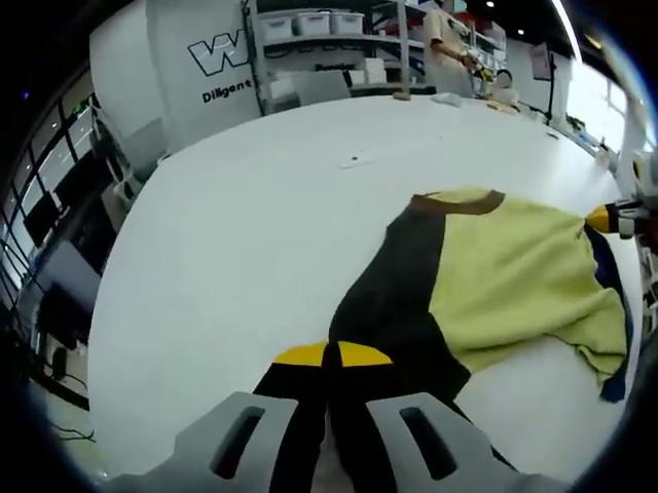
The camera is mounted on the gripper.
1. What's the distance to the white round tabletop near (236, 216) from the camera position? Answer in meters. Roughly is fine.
0.25
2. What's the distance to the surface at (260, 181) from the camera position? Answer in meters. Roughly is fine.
0.31
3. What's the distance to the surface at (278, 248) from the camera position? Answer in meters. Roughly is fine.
0.21
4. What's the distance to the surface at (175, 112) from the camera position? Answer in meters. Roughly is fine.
1.45
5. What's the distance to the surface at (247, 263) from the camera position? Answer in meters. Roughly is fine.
0.20
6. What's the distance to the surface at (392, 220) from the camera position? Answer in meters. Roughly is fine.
0.22
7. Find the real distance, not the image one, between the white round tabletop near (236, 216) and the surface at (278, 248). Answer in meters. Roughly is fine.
0.09
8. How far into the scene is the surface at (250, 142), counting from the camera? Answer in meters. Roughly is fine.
0.47
